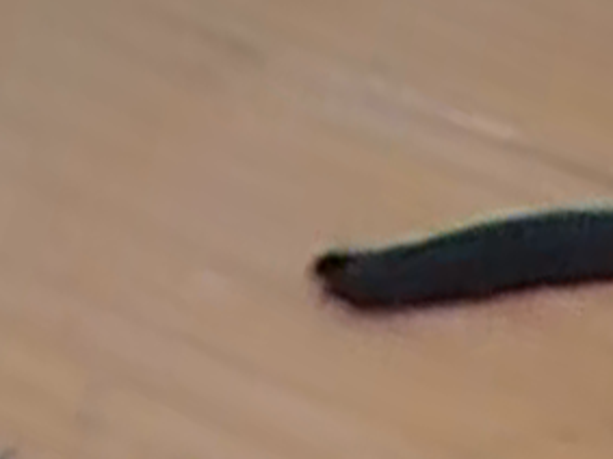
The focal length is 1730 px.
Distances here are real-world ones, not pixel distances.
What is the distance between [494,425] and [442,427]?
1.3cm

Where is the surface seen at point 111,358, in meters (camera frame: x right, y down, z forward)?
(-0.047, 0.031, 0.423)

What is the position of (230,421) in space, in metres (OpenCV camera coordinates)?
(-0.018, 0.045, 0.409)

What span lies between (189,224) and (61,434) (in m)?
0.086

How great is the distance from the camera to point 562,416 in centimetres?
41.1

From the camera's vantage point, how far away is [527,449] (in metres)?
0.402

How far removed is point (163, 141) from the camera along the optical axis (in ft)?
1.672

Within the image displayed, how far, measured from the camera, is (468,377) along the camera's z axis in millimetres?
420

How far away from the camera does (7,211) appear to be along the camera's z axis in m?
0.475

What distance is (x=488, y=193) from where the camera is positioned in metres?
0.500

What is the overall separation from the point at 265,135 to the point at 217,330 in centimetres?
9.3

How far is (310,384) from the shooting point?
0.422 m

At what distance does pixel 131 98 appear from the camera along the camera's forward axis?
20.86 inches

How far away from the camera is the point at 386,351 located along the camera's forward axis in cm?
42.5

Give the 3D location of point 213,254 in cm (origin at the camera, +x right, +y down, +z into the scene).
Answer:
(-2.4, 0.7, 45.9)

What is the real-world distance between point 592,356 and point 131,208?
0.133 m
